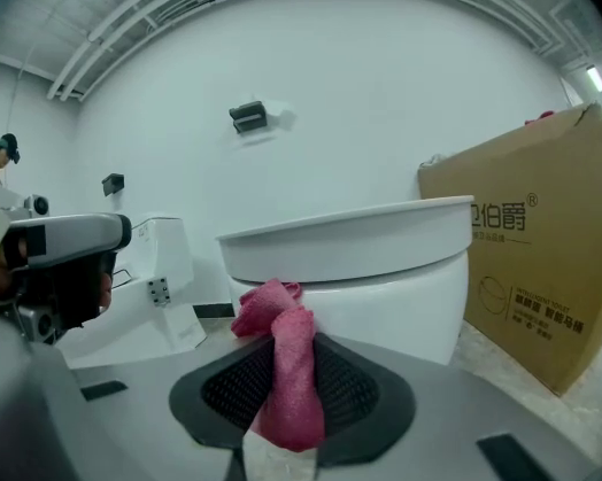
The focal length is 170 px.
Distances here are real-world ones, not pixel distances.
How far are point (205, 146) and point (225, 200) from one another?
343 mm

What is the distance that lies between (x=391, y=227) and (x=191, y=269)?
81.4 cm

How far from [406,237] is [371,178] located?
0.815m

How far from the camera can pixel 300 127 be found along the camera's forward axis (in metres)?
0.795

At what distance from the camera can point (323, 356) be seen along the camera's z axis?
8.2 centimetres

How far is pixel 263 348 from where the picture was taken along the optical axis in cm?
8.2

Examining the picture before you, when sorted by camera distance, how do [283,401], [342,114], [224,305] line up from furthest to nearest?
[224,305], [342,114], [283,401]

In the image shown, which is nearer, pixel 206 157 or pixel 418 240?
pixel 418 240

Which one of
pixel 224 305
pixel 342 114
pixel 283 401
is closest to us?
pixel 283 401

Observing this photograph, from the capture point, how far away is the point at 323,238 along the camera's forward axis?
0.098 m

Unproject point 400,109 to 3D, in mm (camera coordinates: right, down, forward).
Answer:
(521, -696, 741)

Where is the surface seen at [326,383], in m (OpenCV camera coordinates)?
(0.014, 0.075, 0.075)

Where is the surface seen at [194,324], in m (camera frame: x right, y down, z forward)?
(-0.490, 0.381, 0.672)

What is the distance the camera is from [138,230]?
1.888 ft

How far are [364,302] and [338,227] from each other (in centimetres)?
5.0

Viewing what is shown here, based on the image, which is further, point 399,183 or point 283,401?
point 399,183

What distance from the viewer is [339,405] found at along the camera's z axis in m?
0.061

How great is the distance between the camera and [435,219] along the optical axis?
9.2 centimetres

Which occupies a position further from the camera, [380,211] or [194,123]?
[194,123]

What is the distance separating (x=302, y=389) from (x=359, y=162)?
2.940 feet

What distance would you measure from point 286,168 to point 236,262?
778 millimetres

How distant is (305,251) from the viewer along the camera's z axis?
0.115 m

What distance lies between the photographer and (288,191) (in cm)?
83.4
